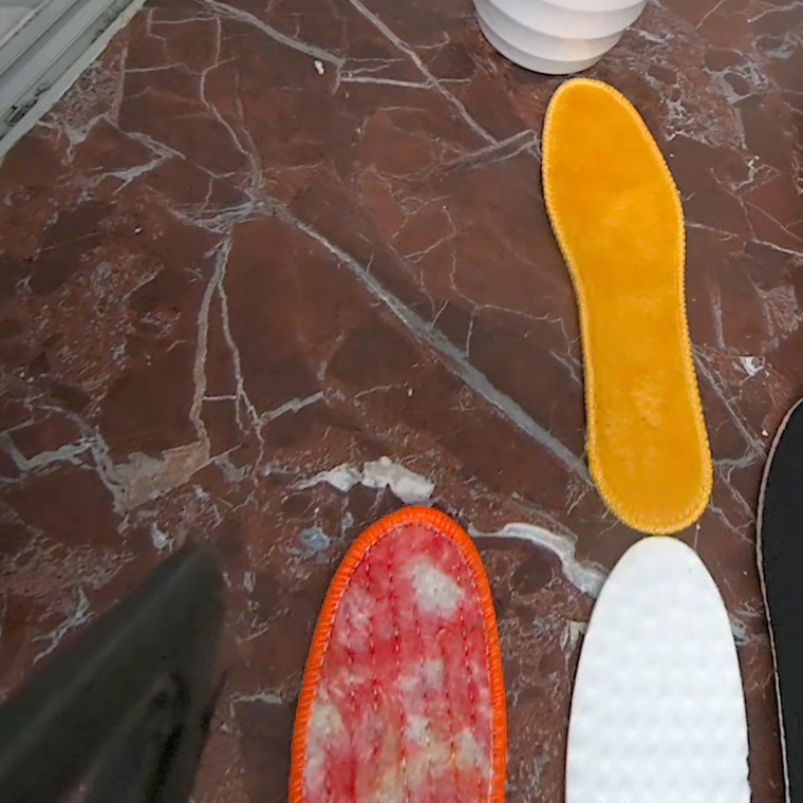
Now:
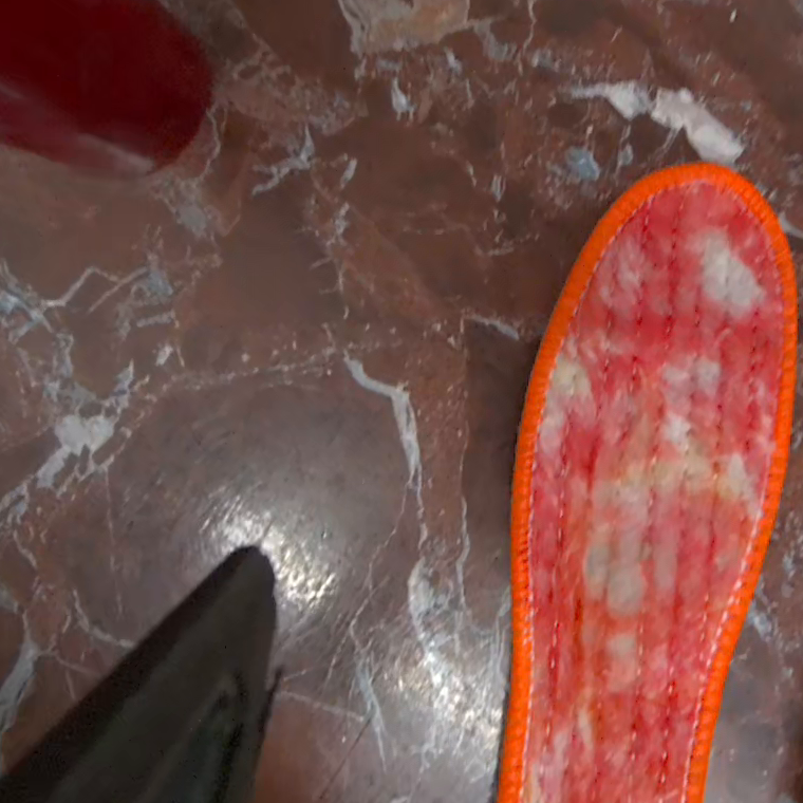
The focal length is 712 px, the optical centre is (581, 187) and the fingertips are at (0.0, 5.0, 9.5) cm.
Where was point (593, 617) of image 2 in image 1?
out of view
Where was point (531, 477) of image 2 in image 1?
out of view
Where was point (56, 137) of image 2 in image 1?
out of view
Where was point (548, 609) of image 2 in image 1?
out of view
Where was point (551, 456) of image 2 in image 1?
[317, 793]
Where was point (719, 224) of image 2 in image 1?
[421, 550]
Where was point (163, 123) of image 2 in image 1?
out of view
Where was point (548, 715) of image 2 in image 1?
out of view
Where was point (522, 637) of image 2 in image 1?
out of view
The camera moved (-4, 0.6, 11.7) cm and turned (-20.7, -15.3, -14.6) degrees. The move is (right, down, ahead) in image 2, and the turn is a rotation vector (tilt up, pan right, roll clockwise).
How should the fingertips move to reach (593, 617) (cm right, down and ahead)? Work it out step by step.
Match in image 1: out of view, so can't triangulate
Estimated depth ≈ 18.3 cm
Right of the camera ≈ 0.3 cm
Down from the camera ≈ 10.4 cm
Offset = (right, down, depth) - fingertips = (0.3, 10.4, 18.3) - (0.0, 5.0, 9.5) = (0.3, 5.4, 8.8) cm
Between the fingers? no
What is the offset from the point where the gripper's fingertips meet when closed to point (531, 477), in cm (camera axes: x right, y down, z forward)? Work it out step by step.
Match in image 1: out of view, so can't triangulate
Estimated depth ≈ 18.4 cm
Right of the camera ≈ -1.3 cm
Down from the camera ≈ 7.0 cm
Offset = (right, down, depth) - fingertips = (-1.3, 7.0, 18.4) - (0.0, 5.0, 9.5) = (-1.3, 2.0, 8.9) cm
Between the fingers? no
